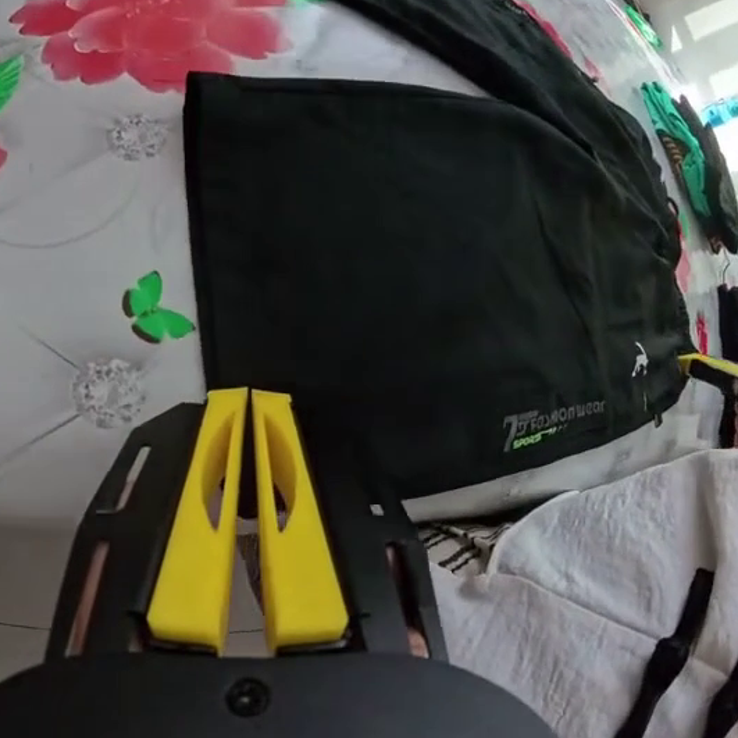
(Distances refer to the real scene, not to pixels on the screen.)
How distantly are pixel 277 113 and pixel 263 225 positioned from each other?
69 millimetres

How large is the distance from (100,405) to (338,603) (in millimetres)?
131

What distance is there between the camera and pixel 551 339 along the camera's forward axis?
0.887 ft

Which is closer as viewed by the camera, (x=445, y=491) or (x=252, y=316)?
(x=252, y=316)

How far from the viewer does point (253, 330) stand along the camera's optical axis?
169 mm

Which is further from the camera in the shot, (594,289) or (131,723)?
(594,289)

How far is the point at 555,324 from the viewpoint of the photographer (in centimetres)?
27.4

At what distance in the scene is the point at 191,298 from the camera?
0.157 metres

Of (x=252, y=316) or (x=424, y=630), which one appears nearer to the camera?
(x=424, y=630)

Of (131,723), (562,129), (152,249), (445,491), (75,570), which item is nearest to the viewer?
(131,723)

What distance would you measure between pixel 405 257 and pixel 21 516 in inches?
9.35

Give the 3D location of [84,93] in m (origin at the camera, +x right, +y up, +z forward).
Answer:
(-0.133, 0.149, 0.136)

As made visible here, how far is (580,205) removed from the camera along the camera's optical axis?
1.006ft

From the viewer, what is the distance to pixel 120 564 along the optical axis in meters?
0.056

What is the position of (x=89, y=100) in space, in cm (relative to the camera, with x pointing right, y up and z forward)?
(-13.0, 14.3, 13.8)

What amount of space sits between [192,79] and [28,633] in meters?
1.134

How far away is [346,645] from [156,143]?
211 millimetres

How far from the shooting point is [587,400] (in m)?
0.292

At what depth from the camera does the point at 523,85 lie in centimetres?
27.7

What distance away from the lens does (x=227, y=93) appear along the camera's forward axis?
169 mm

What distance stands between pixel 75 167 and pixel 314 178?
119mm

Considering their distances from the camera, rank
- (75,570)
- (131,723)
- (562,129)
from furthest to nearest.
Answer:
(562,129) > (75,570) > (131,723)

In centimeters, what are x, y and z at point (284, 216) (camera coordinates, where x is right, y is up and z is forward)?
(-3.8, 7.5, 18.0)
